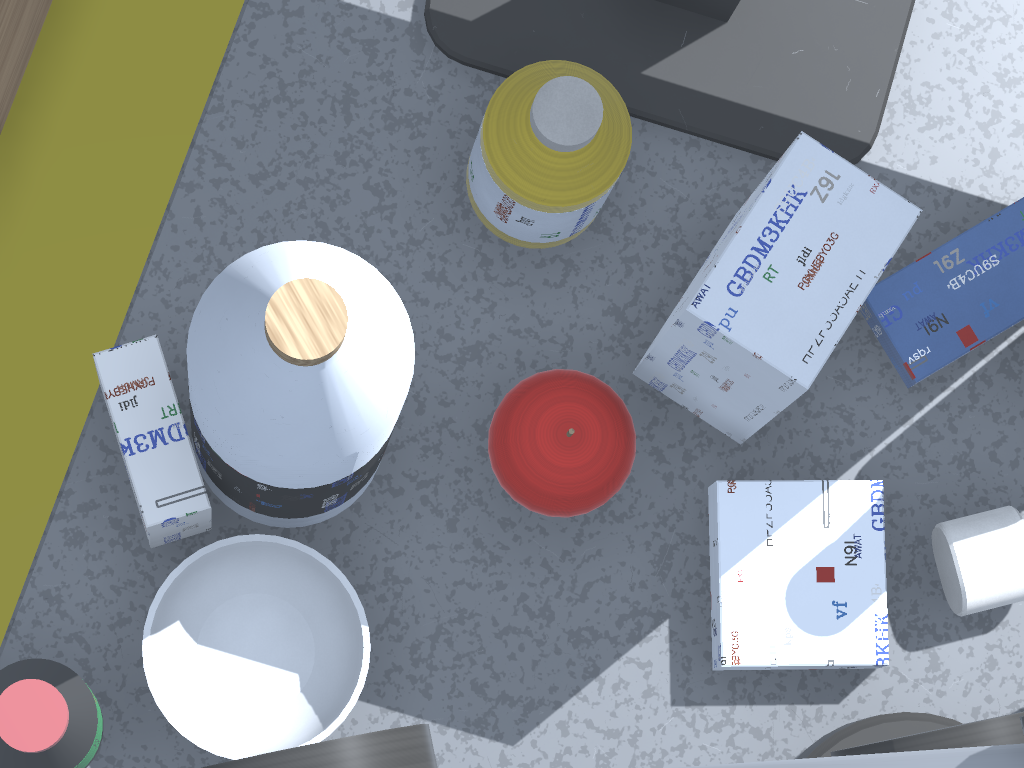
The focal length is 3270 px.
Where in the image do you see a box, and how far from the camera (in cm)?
[778, 290], 133.9 cm

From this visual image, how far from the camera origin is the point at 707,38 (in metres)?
1.525

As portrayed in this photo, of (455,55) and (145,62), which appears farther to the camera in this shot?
(145,62)

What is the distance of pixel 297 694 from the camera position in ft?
4.822

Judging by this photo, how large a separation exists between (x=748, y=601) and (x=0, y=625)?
1.035 m

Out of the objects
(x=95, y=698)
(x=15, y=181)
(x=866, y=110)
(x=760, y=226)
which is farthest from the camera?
(x=15, y=181)

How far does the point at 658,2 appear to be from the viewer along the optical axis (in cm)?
152.5

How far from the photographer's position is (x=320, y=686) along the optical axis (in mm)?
1467

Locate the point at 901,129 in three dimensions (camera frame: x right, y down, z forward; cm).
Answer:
(18.3, -12.0, 153.7)

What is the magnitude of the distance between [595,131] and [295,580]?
25.2 centimetres

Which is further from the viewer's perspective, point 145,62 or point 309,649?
point 145,62

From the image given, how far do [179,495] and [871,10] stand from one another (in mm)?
408

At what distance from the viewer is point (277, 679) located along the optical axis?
4.823ft

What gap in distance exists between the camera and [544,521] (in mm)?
1495

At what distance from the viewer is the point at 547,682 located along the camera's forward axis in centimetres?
148.5

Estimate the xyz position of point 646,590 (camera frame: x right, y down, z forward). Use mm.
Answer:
(61, 94, 1495)

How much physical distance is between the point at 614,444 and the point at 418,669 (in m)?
0.139

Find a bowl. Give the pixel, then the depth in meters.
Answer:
(256, 646), 1.471 meters

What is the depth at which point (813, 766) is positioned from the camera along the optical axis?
3.395 feet
